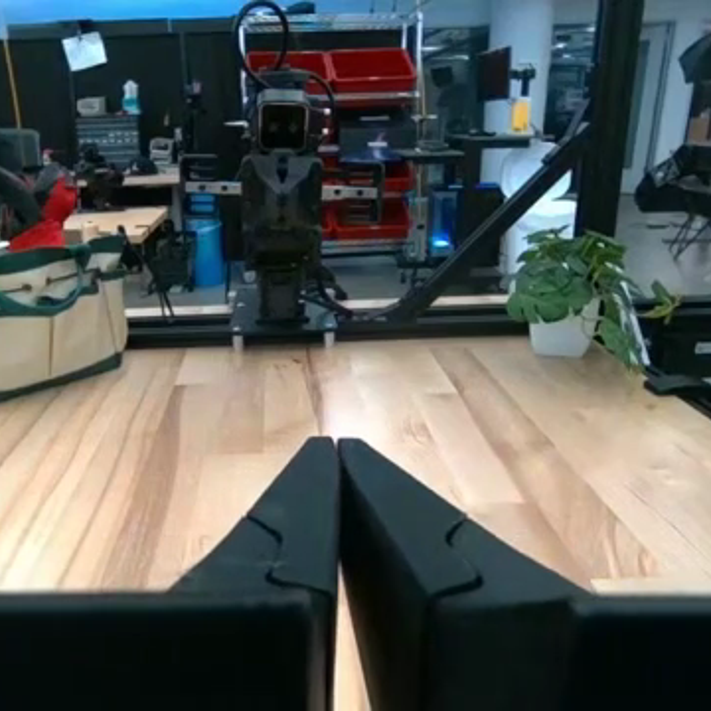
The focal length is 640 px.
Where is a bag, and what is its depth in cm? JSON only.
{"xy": [22, 309], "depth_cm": 59.2}
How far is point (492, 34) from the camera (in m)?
4.431
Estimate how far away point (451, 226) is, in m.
4.330
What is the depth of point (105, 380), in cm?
67.5
